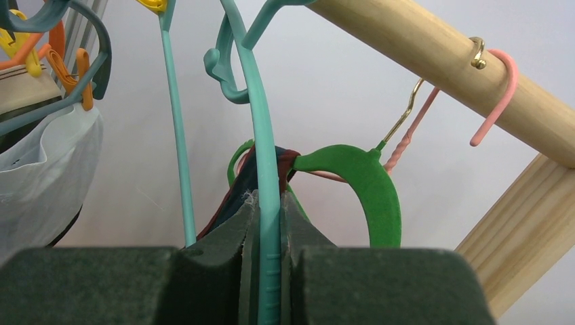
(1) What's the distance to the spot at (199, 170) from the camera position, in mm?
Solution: ~436 millimetres
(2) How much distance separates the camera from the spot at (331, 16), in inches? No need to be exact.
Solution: ~6 inches
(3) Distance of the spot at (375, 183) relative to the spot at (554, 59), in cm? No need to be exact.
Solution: ~27 centimetres
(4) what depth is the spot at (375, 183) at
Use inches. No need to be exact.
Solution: ~7 inches
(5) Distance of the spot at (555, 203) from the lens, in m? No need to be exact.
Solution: ~0.18 metres
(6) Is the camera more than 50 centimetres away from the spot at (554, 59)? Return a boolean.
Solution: false
